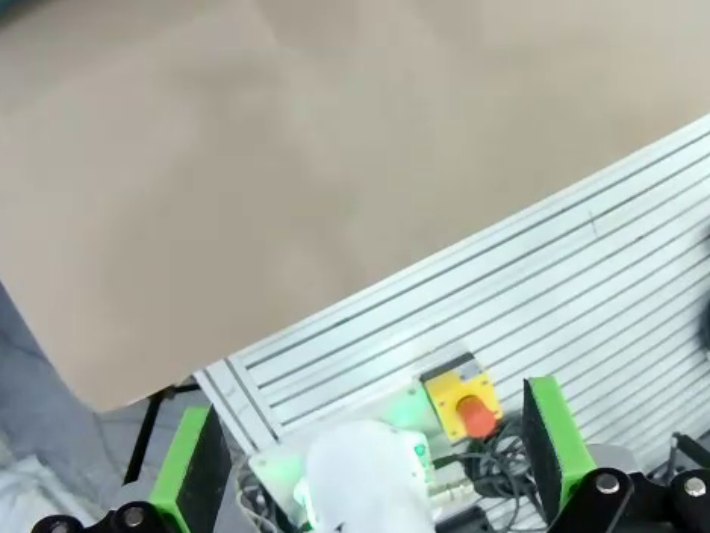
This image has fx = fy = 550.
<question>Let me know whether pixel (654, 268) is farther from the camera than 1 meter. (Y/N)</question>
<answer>N</answer>
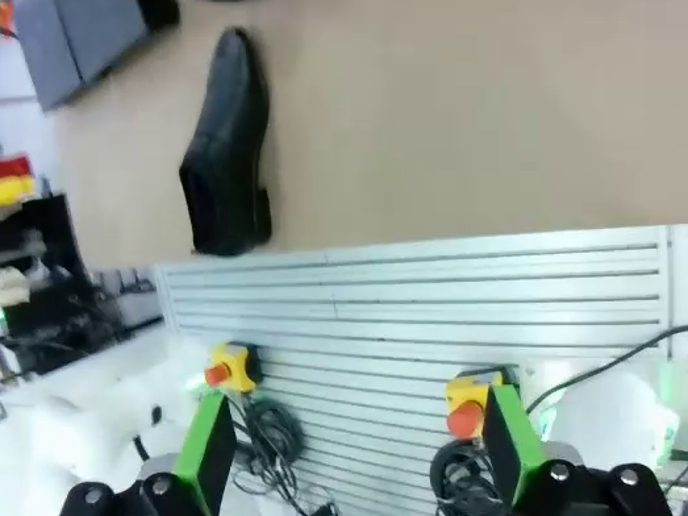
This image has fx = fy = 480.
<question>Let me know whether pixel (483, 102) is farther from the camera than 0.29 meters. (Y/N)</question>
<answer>Y</answer>
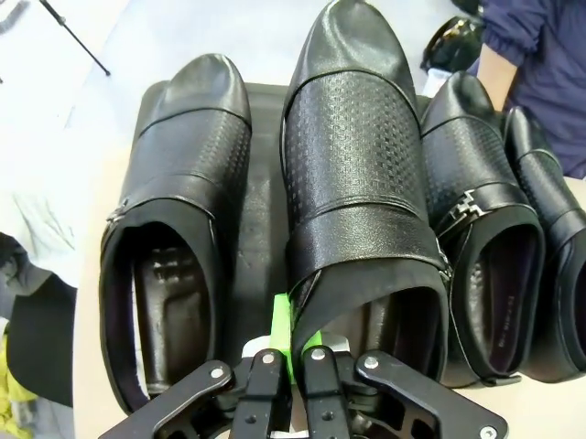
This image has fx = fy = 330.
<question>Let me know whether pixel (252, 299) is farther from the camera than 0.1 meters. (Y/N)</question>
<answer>Y</answer>
